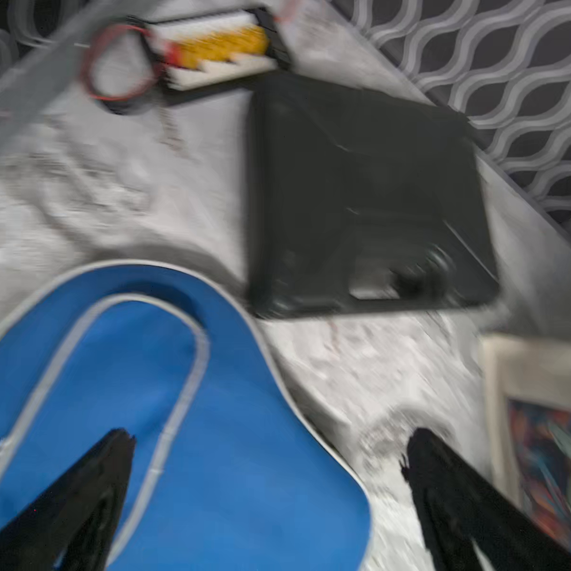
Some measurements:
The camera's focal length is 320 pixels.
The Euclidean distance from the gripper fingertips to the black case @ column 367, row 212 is 0.203 metres.
